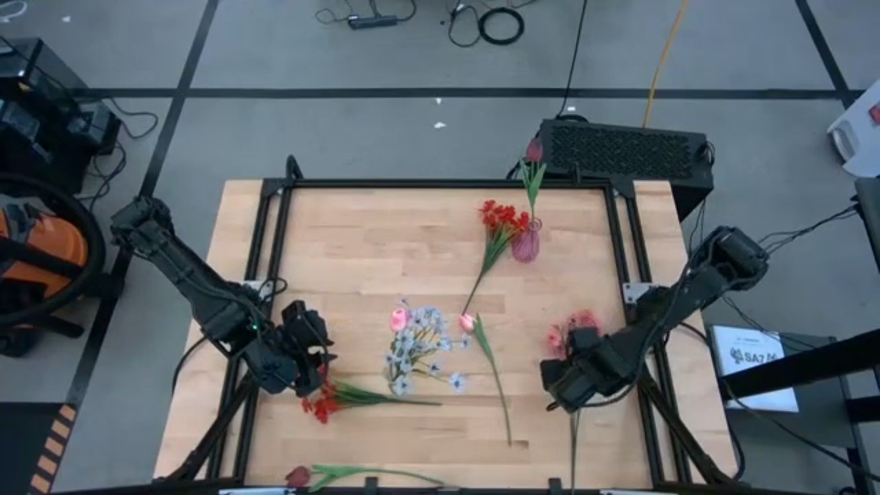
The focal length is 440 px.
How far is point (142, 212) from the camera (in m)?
0.733
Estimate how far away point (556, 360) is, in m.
0.876
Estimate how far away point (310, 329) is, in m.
0.774
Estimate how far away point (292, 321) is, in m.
0.846
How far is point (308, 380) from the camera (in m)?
0.767
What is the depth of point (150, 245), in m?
0.681
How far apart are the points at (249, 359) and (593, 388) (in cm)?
57.0
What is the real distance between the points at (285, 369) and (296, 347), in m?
0.086
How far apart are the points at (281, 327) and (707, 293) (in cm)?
69.3
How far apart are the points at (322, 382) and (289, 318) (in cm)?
14.8
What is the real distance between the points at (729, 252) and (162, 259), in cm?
87.7
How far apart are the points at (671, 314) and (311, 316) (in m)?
0.595
